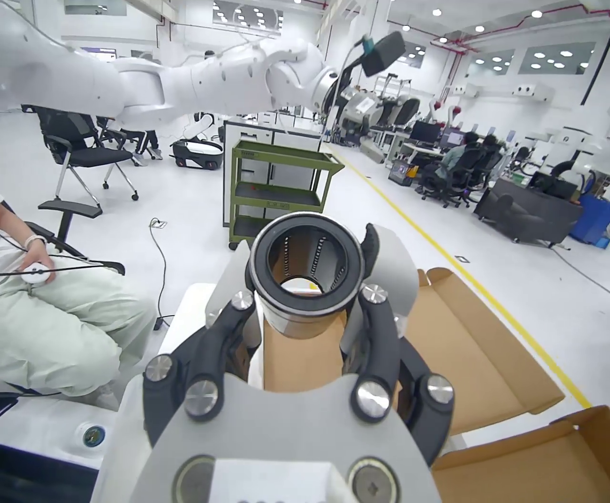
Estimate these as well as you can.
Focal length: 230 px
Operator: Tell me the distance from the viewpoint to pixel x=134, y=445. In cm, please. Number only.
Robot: 33
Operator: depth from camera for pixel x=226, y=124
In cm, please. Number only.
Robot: 154
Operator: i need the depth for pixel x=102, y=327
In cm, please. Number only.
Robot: 68
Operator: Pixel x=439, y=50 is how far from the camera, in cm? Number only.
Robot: 504
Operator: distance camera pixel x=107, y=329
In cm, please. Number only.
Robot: 68
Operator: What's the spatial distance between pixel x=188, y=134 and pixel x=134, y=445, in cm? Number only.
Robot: 364
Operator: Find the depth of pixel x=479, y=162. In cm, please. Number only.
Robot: 317
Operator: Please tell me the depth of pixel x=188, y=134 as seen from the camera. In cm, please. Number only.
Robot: 319
